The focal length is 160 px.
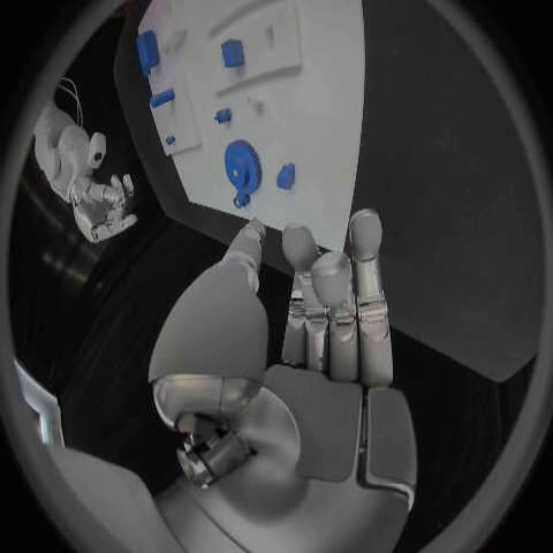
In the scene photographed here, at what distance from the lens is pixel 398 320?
173mm

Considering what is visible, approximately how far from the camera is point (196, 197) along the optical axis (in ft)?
0.85

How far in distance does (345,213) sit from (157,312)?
88.1cm

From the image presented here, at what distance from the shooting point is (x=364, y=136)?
0.09 meters

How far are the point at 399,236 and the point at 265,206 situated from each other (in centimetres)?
15.2

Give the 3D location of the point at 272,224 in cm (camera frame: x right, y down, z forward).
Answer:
(-0.8, -5.5, 19.7)

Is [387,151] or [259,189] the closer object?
[387,151]

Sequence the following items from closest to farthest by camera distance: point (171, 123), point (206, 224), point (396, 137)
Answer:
1. point (396, 137)
2. point (171, 123)
3. point (206, 224)

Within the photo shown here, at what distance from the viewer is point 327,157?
116 millimetres

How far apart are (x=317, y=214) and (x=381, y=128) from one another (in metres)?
0.09

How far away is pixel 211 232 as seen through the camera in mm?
316

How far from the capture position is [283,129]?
0.389 ft

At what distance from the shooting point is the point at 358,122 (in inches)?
3.41

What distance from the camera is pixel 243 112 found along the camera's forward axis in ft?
0.40

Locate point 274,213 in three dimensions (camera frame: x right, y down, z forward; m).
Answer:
(-0.005, -0.062, 0.185)

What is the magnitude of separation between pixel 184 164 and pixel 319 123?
0.773ft

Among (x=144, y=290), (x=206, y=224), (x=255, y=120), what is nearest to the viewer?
(x=255, y=120)

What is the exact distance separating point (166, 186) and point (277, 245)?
350 millimetres

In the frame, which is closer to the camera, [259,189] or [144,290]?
[259,189]

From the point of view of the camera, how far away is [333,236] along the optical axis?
157mm

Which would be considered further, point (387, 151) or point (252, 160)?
point (252, 160)

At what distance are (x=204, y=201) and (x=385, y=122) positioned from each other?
0.905 feet

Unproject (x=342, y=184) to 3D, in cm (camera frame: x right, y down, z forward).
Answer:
(5.7, -6.6, 12.3)
